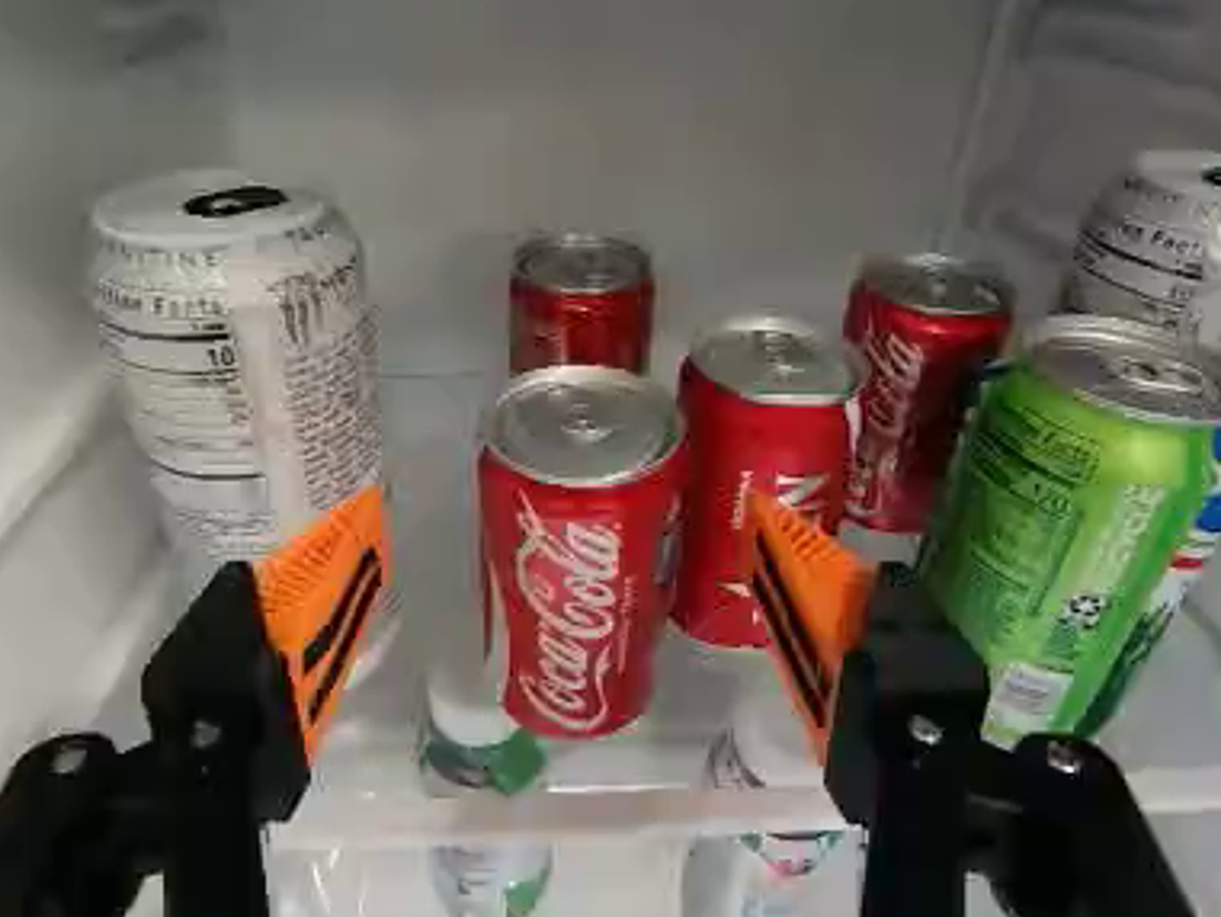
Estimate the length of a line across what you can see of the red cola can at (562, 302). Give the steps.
Physical span ≈ 5.3 cm
Opposite edges: (511, 302), (652, 302)
Span in pixels = 652 - 511 = 141 px
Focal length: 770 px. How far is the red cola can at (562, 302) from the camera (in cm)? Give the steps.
Depth = focal length · physical span / span in pixels = 770 · 5.3 / 141 = 28.9 cm
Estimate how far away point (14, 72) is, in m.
0.214
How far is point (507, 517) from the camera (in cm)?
19.5
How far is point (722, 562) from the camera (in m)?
0.244
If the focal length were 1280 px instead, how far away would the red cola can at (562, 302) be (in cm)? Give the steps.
Depth = focal length · physical span / span in pixels = 1280 · 5.3 / 141 = 48.1 cm
